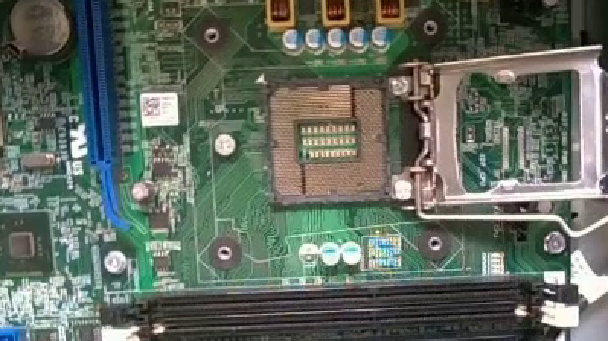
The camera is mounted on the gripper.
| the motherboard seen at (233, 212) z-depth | 21.3 centimeters |
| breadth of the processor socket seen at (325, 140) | 4.0 centimeters |
